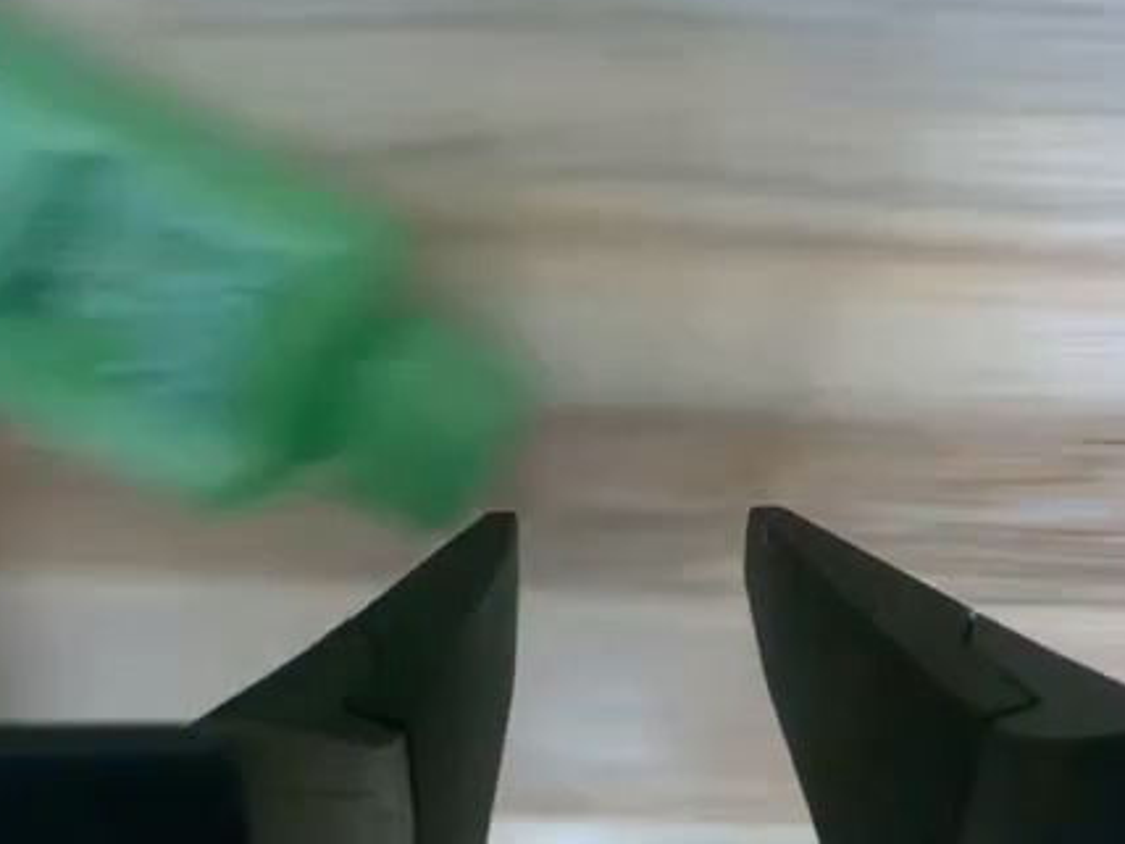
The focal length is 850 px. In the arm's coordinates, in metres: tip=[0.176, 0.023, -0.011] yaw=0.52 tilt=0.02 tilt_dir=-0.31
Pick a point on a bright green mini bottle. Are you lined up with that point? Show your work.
Bright green mini bottle: pixel (111, 293)
Spot straight below the gripper: (632, 477)
Gap right in the image ≈ -0.066 m
Gap up in the image ≈ 0.030 m
Image right, in the arm's axes = (cos(yaw), sin(yaw)) = (cos(0.52), sin(0.52)) = (0.868, 0.497)
Image up, in the arm's axes = (-sin(yaw), cos(yaw)) = (-0.497, 0.868)
Move = gap right × image right + gap up × image up = -0.066 × (0.868, 0.497) + 0.030 × (-0.497, 0.868) = (-0.072, -0.007) m
Goal = tip + move = (0.176, 0.023) + (-0.072, -0.007) = (0.104, 0.016) m
Length of the move = √((-0.072)² + (-0.007)²) = 0.072 m
Lined up (within 0.02 m)? 0.072 ≥ 0.02, so no
